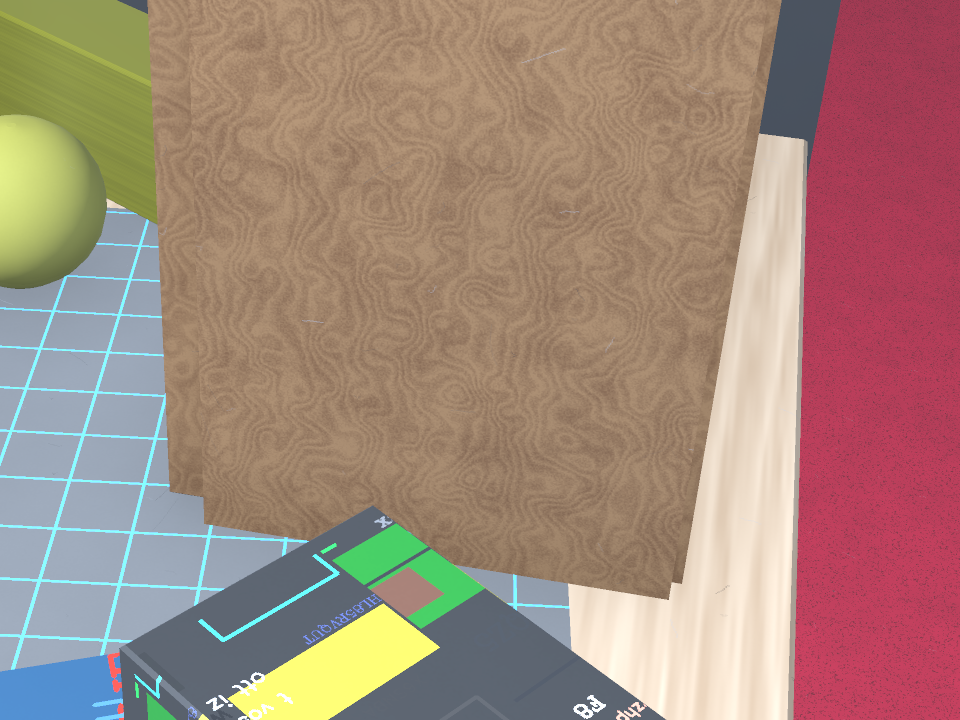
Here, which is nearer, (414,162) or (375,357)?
(414,162)

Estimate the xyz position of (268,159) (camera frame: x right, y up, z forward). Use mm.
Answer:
(-59, 56, 508)

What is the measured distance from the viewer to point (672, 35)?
1.529 ft

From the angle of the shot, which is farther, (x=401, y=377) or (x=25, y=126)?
(x=25, y=126)

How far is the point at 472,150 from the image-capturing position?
495 mm

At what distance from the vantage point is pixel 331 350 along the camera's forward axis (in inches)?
21.31

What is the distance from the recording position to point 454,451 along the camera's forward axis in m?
0.555

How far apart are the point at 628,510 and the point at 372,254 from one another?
11.4 cm

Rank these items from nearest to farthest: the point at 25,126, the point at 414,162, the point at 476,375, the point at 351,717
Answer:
the point at 351,717 < the point at 414,162 < the point at 476,375 < the point at 25,126

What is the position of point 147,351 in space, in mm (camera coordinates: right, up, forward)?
(-122, 3, 665)

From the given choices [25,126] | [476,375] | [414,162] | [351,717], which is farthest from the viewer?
[25,126]

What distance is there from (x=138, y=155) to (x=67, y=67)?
0.152 feet

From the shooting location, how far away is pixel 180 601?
559 mm

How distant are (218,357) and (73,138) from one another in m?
0.166

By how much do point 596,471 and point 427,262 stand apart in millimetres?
85

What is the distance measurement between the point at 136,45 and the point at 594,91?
0.991ft

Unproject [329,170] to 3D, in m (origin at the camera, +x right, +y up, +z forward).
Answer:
(-0.042, 0.053, 0.506)

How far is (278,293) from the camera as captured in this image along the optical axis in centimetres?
53.3

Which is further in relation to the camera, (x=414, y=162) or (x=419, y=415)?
(x=419, y=415)

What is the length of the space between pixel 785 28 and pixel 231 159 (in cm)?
46.7

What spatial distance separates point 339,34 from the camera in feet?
1.582

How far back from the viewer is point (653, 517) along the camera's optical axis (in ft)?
1.824

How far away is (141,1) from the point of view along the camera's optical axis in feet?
3.129
